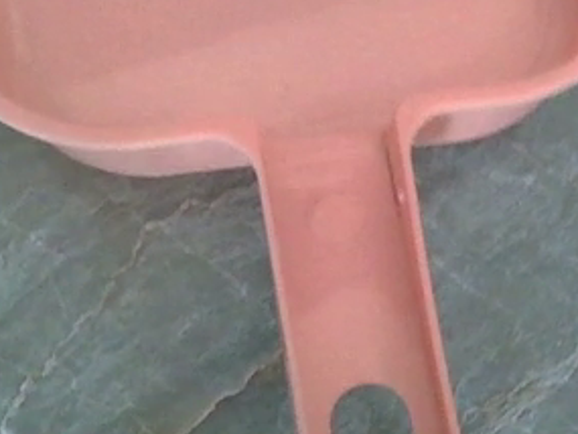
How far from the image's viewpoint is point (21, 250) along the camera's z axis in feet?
0.545

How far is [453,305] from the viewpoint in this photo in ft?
0.544

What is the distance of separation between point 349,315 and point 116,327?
49 millimetres

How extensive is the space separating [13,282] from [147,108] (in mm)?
45

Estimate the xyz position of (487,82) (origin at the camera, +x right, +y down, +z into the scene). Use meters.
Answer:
(0.044, -0.030, 0.173)

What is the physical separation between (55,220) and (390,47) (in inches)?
3.15

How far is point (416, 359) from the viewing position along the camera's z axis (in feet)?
0.474

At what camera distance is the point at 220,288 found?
16.5 cm

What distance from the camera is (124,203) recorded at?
168 millimetres

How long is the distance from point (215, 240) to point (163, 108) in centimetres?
3.0

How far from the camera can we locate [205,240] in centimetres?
16.7

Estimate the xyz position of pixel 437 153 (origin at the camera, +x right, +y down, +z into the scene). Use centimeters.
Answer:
(3.2, -1.4, 17.2)

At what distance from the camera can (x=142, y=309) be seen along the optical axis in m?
0.164

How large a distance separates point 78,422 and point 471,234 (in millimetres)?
89

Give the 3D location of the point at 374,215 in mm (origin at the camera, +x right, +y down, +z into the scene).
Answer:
(16, 0, 149)

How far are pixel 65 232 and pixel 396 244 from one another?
0.068 meters

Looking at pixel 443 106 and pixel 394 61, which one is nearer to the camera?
pixel 443 106

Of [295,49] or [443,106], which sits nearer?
[443,106]

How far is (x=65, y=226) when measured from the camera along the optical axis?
0.167 m

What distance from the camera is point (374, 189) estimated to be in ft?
0.491
